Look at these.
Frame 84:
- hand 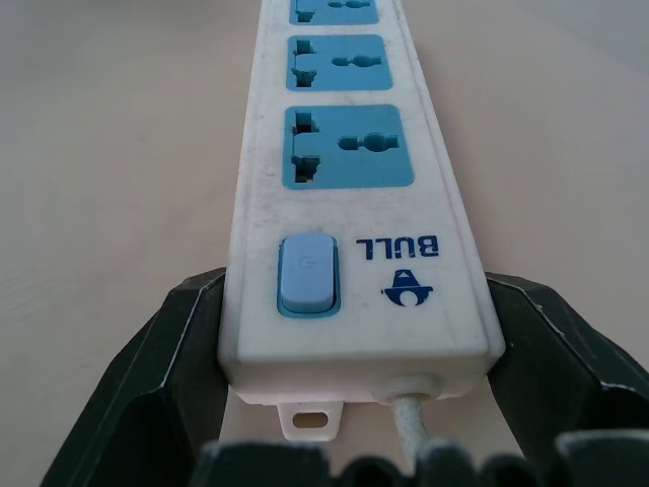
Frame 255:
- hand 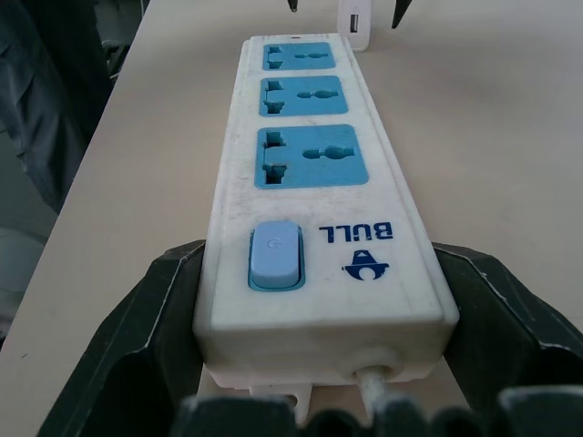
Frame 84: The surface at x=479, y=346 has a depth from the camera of 73mm.
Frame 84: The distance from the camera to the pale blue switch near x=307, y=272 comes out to 80mm.
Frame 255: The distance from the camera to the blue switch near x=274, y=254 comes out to 78mm.
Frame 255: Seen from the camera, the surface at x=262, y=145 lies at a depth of 115mm.
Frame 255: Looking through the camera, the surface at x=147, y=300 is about 65mm away.
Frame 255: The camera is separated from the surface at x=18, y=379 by 103mm.
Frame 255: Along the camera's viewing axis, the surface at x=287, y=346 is 74mm out.
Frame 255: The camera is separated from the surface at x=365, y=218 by 89mm.
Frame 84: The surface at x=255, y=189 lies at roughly 97mm from the camera.
